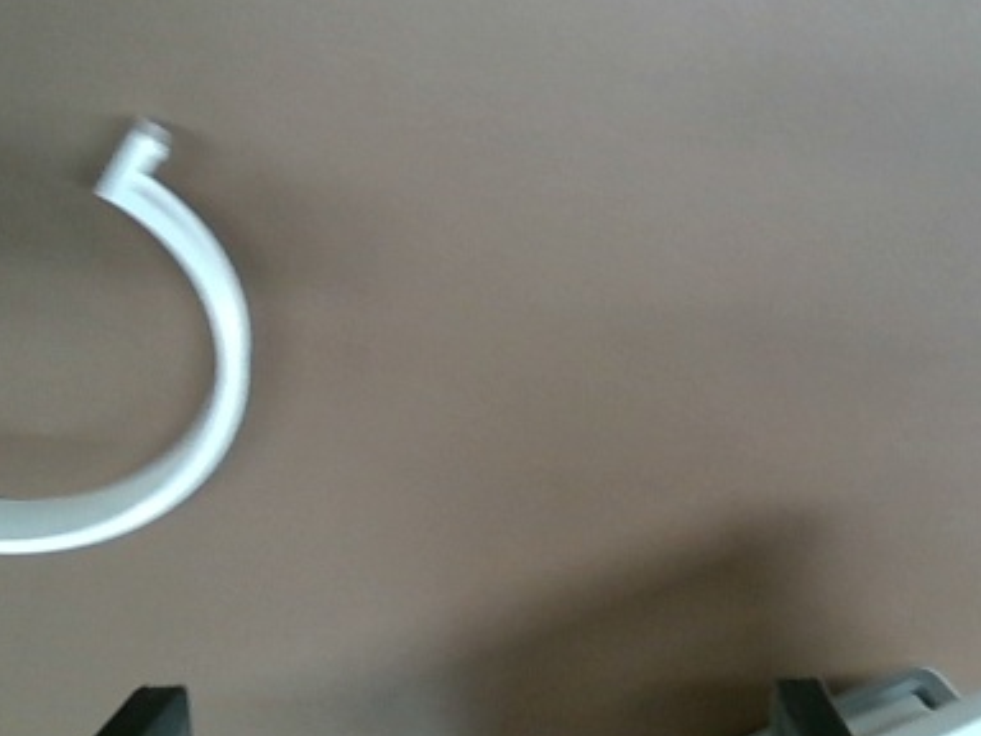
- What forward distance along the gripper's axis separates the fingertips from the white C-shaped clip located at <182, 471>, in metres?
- 0.218 m
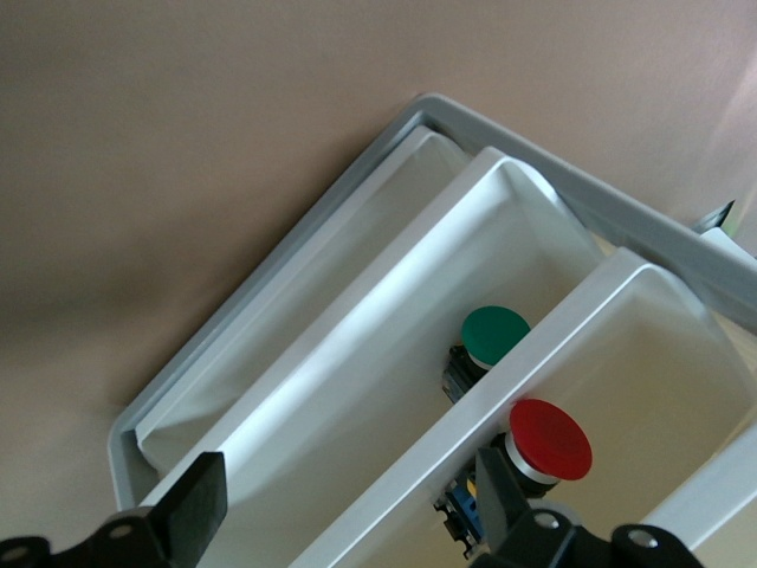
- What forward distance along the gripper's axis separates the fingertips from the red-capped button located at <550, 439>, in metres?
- 0.031 m
